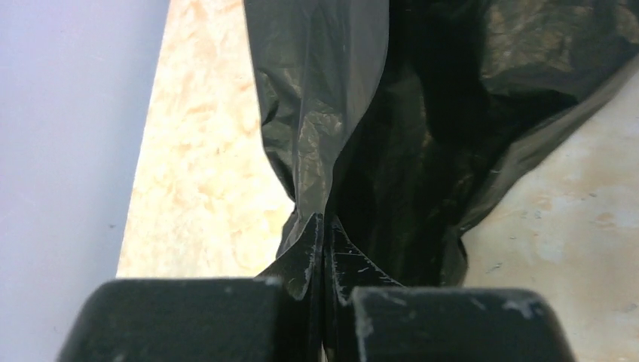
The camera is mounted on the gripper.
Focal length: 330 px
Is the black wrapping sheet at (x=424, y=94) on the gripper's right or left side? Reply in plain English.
To grasp the black wrapping sheet at (x=424, y=94), the jaws have to slide right.
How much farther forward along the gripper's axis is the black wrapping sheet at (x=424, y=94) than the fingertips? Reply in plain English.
The forward offset of the black wrapping sheet at (x=424, y=94) from the gripper's fingertips along the tool axis is 3.4in.
